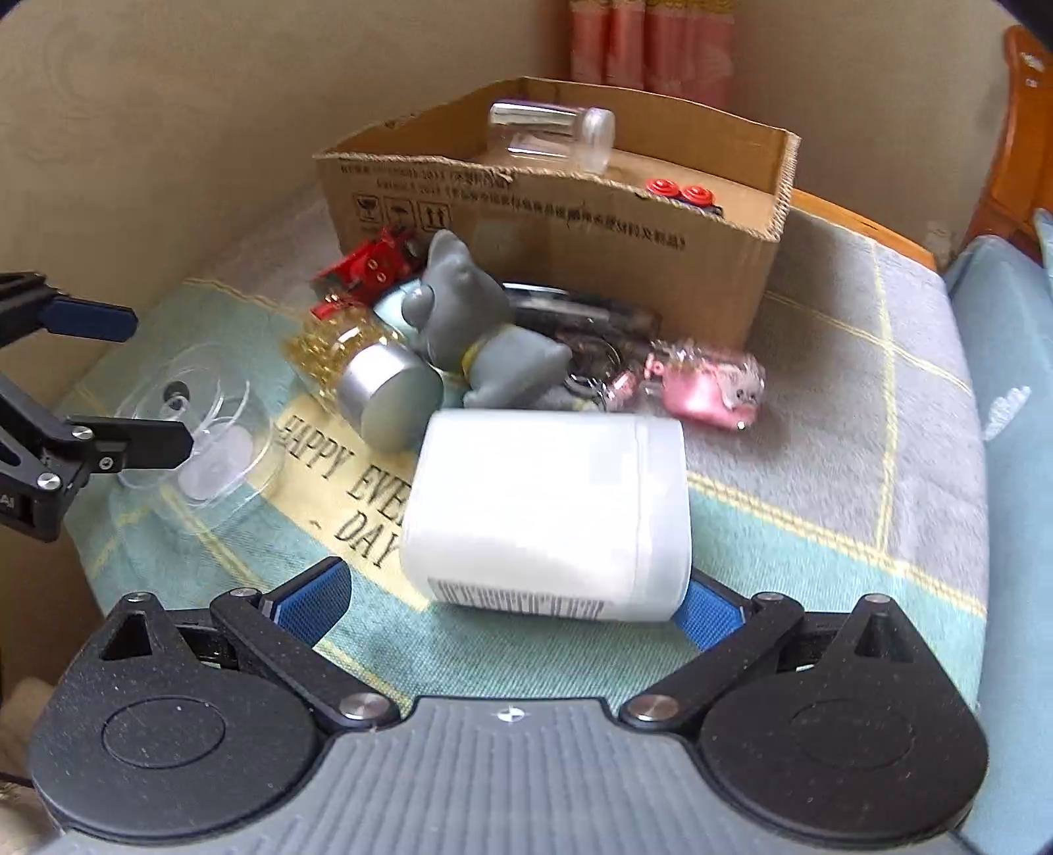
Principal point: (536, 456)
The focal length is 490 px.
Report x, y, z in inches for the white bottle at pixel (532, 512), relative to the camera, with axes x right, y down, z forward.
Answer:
0.2, 0.7, 5.5
